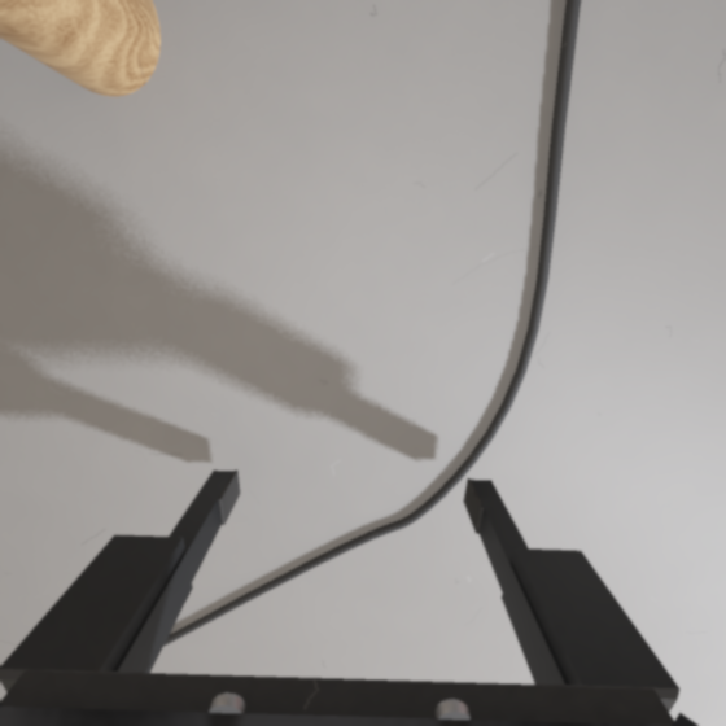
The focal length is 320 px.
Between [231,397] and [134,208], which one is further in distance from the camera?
[231,397]

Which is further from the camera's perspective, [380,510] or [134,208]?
[380,510]

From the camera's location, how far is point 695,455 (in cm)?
12.8

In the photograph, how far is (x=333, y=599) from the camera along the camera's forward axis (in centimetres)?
14.9

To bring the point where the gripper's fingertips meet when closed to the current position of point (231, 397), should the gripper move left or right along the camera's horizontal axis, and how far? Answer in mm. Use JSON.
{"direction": "left", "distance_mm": 43}

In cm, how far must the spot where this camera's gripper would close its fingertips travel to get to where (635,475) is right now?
11.6

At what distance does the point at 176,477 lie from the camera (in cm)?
12.4

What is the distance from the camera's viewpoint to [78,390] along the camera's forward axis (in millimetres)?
110

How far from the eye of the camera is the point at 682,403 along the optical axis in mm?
120

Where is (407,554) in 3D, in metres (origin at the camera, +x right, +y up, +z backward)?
(0.020, -0.084, -0.141)

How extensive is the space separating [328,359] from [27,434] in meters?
0.112

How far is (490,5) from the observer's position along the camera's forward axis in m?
0.080

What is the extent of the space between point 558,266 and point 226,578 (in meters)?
0.181

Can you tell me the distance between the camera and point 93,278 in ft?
0.322

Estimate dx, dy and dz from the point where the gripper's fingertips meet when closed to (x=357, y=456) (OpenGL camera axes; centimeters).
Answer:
(0.1, 0.8, -0.8)

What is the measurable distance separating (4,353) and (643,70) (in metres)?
0.207

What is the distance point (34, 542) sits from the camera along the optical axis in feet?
0.433

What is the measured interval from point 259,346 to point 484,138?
0.297 feet

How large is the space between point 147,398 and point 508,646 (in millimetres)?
208

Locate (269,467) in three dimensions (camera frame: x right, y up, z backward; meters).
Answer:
(-0.036, -0.040, -0.123)

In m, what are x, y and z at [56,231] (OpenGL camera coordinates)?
(-0.089, 0.038, -0.093)

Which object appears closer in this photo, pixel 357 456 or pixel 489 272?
pixel 489 272

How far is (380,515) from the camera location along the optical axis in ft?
0.437

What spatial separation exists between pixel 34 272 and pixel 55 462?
0.070 m
